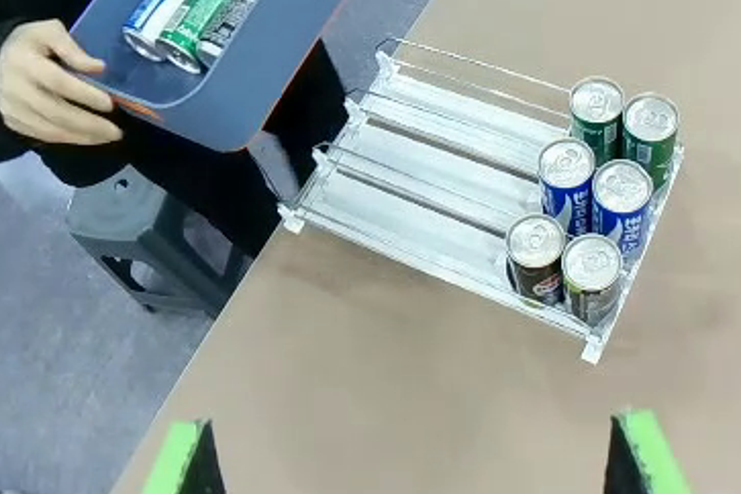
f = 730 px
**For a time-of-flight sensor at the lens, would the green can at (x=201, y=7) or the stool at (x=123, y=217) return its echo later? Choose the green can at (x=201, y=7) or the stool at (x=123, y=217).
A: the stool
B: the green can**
A

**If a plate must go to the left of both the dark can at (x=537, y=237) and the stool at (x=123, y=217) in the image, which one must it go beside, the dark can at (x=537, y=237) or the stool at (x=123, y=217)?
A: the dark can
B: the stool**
B

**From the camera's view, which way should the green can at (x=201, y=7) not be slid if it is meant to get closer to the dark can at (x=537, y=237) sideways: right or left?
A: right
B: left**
B

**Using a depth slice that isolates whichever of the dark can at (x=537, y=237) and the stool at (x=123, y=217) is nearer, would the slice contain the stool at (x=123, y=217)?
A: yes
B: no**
B

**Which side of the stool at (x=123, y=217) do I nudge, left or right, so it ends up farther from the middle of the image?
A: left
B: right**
B

